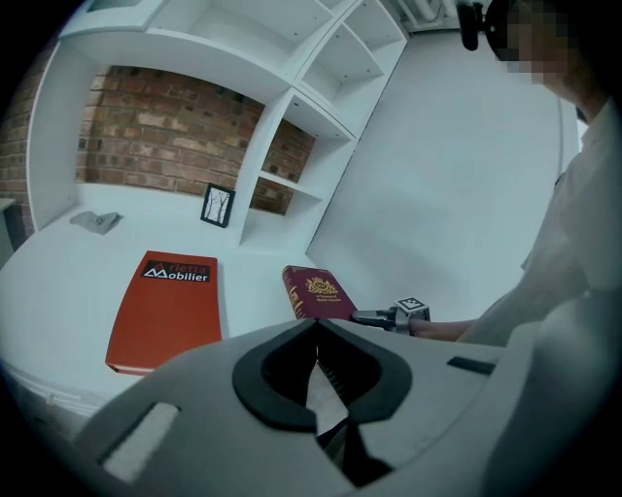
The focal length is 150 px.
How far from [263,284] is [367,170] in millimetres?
811

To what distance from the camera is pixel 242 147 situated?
20.30 inches

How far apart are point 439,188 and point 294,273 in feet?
2.27

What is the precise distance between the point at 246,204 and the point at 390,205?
64.7cm

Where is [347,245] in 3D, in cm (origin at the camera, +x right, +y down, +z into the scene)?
(19.3, -1.3, 85.1)

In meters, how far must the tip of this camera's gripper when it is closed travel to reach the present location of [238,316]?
0.23

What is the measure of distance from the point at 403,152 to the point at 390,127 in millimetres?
215

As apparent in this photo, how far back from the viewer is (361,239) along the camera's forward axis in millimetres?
788

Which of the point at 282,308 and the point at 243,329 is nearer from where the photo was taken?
the point at 243,329

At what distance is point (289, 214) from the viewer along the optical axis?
705mm

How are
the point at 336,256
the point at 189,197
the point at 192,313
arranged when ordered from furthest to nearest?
1. the point at 336,256
2. the point at 189,197
3. the point at 192,313

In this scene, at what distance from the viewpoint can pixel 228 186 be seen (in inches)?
22.76

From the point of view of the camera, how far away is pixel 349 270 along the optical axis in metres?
0.83

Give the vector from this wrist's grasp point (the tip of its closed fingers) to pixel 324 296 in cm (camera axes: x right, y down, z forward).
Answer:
(1.6, 7.3, 25.3)

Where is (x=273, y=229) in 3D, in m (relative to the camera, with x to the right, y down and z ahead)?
(-0.199, -0.086, 0.695)

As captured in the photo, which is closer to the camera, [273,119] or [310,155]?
[273,119]

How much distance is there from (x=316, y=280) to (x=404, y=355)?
36.8 centimetres

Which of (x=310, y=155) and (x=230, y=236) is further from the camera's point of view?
(x=310, y=155)

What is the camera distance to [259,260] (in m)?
0.45

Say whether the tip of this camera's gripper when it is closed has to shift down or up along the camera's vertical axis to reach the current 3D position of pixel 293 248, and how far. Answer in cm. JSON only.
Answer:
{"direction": "up", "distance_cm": 4.6}

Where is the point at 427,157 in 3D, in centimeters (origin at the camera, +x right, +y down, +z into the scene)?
(53.4, -42.7, 53.2)

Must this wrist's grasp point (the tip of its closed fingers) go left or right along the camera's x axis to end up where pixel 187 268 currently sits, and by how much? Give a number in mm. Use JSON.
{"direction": "left", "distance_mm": 272}

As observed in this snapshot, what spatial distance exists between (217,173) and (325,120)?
475 mm

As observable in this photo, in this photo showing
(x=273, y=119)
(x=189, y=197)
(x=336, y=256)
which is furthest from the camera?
(x=336, y=256)

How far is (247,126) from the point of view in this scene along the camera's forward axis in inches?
18.74

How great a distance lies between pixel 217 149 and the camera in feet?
1.53

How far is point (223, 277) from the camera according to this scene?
12.73 inches
